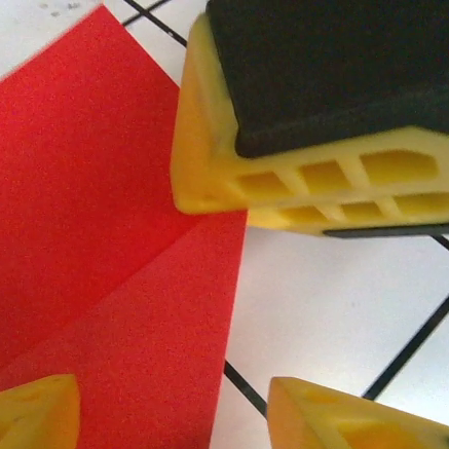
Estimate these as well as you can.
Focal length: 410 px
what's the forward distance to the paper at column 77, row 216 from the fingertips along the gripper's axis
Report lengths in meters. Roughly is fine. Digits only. 0.07
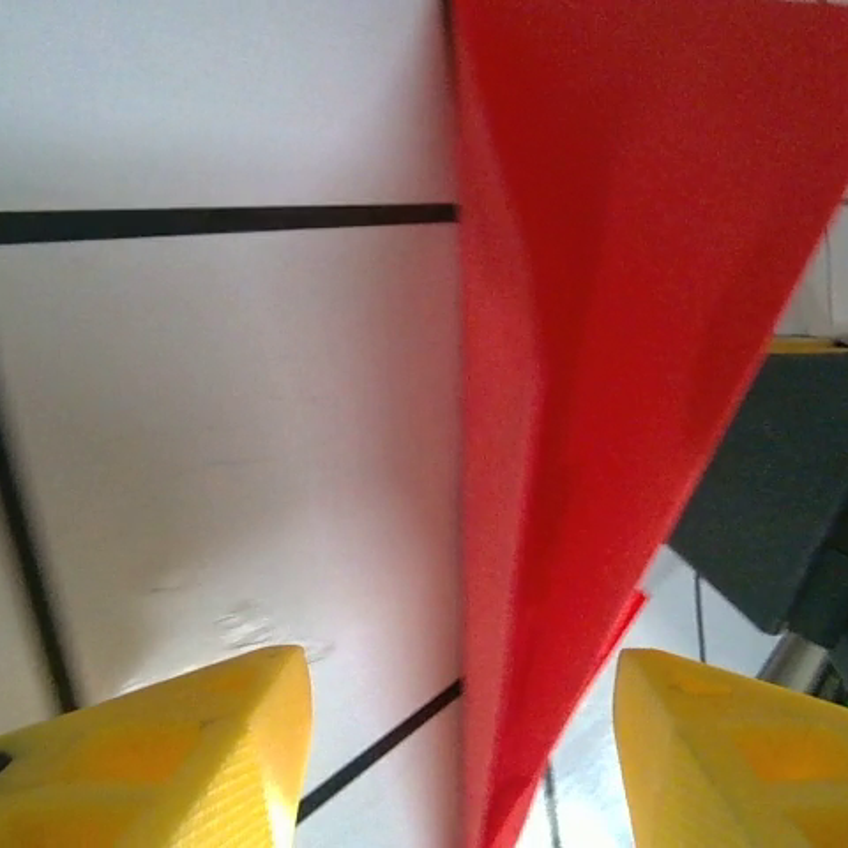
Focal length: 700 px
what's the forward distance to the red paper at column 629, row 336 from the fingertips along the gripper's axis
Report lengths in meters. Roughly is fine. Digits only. 0.05
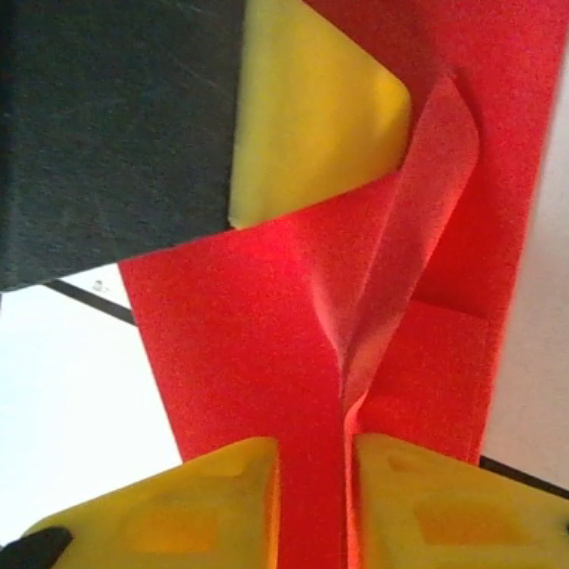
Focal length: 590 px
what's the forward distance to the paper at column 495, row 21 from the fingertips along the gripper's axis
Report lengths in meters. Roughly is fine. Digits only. 0.04
